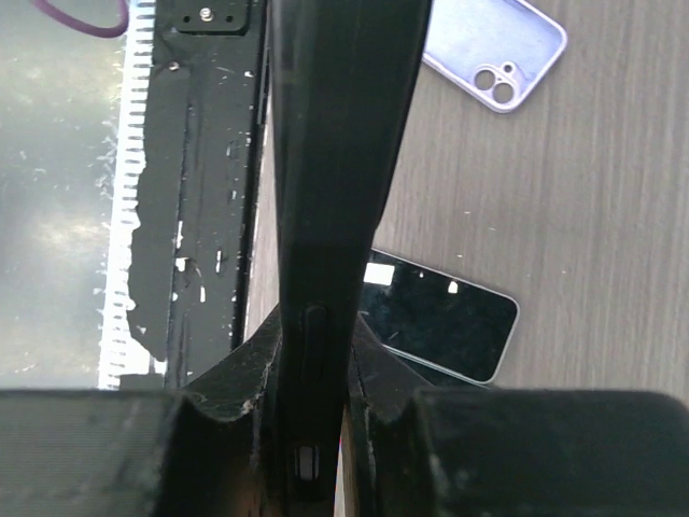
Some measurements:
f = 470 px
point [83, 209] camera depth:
42.5 centimeters
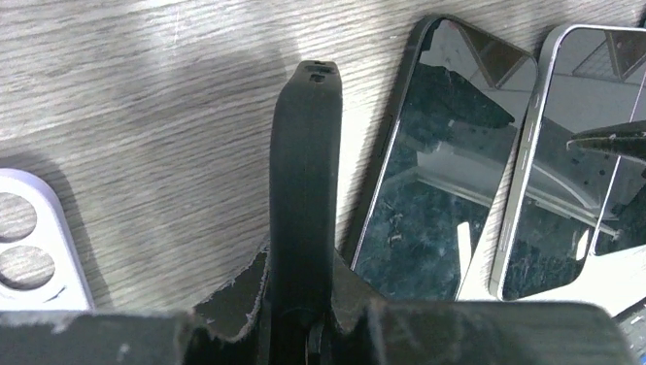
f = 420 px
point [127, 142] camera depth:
13.1 centimeters
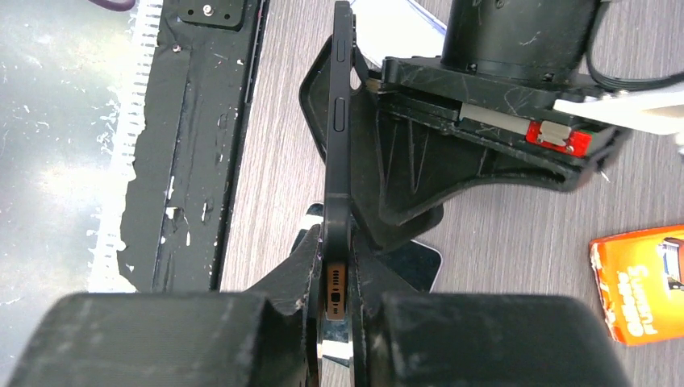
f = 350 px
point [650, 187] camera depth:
35.6 centimeters
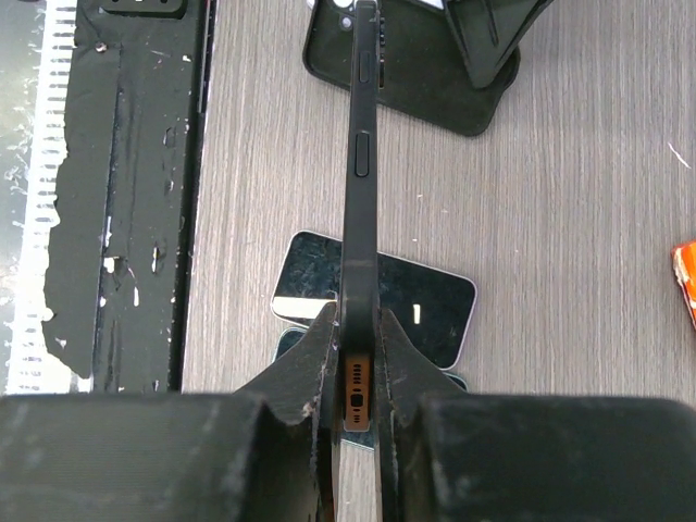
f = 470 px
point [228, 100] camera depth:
38.3 centimeters
